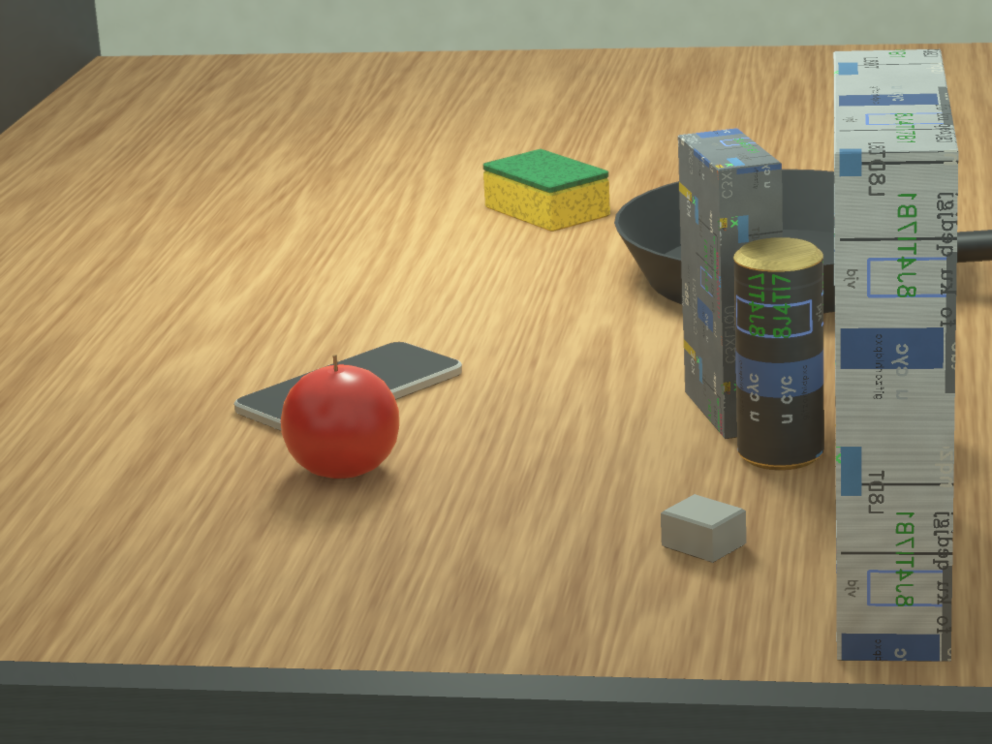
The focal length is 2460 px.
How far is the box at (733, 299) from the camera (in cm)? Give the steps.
Physical size: about 18.5 cm
Endpoints: (728, 129), (737, 422)
Apparent size = sqrt((737 - 728)^2 + (422 - 129)^2) = 293 px
Depth = focal length * physical size / apparent size = 2460 * 18.5 / 293 = 155.3 cm
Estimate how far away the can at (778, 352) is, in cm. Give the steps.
Physical size: about 14.0 cm
Endpoints: (778, 237), (780, 469)
Apparent size = sqrt((780 - 778)^2 + (469 - 237)^2) = 232 px
Depth = focal length * physical size / apparent size = 2460 * 14.0 / 232 = 148.4 cm
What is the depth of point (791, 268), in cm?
144.6
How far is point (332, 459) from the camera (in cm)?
148.9
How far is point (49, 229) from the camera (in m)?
2.039
